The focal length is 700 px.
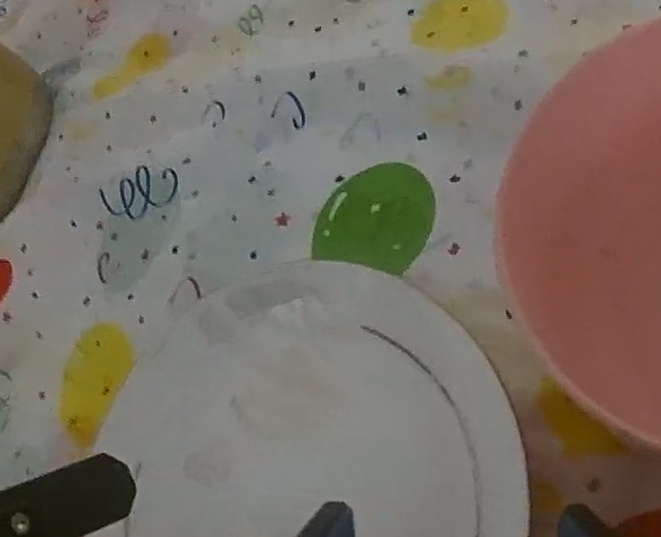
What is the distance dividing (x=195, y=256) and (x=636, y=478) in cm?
17.9

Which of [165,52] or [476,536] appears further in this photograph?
[165,52]

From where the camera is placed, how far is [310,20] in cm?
30.0

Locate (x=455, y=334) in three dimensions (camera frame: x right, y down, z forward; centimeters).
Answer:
(3.6, 1.9, 20.1)

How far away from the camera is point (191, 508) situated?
8.77 inches

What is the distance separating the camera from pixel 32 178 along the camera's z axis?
364 millimetres

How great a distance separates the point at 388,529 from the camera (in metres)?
0.188

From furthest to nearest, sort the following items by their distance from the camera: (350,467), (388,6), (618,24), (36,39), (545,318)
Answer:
(36,39)
(388,6)
(618,24)
(350,467)
(545,318)

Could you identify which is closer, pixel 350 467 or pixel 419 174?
pixel 350 467

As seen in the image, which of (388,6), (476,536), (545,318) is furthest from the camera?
(388,6)

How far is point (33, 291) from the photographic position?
310 mm

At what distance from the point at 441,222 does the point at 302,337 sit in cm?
5.8

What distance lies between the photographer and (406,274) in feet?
0.723

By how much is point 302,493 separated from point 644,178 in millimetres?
132

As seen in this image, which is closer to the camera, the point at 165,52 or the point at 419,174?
the point at 419,174

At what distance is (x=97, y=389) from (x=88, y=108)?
0.543ft

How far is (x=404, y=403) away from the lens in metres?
0.202

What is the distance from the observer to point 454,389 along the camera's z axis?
0.641ft

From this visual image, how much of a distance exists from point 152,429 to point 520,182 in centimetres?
16.0

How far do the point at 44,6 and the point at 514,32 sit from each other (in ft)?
1.147

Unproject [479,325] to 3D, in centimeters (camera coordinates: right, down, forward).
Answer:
(4.3, 1.6, 20.1)

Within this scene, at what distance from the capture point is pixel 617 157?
16.1cm

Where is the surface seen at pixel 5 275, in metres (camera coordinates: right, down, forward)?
(-0.160, 0.000, 0.322)
